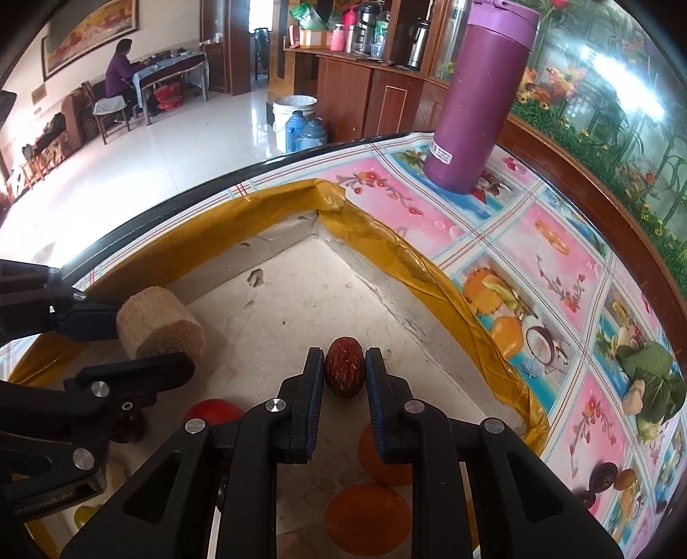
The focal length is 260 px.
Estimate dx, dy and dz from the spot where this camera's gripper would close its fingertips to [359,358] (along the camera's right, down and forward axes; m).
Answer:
(0.007, -0.004, -0.013)

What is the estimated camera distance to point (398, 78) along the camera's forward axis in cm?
89.7

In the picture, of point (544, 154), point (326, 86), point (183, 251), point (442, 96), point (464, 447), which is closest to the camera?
point (464, 447)

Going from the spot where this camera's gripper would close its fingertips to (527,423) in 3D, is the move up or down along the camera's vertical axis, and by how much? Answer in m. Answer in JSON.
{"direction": "down", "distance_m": 0.028}

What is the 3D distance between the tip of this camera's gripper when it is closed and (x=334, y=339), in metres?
0.013

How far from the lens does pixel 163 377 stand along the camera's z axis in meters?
0.085

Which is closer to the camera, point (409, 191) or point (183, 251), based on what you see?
point (183, 251)

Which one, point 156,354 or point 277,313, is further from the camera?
point 277,313

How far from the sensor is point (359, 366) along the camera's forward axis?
11.4 cm

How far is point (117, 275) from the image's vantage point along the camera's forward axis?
94 mm

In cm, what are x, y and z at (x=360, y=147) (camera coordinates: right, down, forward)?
(1.9, -14.6, 24.8)

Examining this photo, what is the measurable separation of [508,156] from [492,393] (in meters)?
0.357

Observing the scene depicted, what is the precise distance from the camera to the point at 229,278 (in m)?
0.148

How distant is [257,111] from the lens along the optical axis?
2.151 metres

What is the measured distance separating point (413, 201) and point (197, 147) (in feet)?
7.160

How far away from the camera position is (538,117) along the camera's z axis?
24.91 inches

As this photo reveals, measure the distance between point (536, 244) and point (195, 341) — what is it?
0.295m

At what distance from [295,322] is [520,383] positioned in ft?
0.390

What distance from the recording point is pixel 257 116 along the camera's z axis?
2064 millimetres

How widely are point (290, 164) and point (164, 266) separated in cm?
15.5

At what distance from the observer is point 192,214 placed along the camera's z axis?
17.8 centimetres

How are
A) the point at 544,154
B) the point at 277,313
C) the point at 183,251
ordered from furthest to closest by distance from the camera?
the point at 544,154
the point at 277,313
the point at 183,251

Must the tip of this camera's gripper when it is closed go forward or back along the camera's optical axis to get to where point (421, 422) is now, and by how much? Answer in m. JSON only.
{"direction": "back", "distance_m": 0.061}

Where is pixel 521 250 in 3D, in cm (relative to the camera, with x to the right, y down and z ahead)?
(17.0, -3.4, 20.6)

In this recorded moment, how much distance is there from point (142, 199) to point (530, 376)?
196.2cm

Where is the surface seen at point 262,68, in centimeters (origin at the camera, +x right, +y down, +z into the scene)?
(-123.4, -339.6, 292.2)

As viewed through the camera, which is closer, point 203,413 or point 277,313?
point 203,413
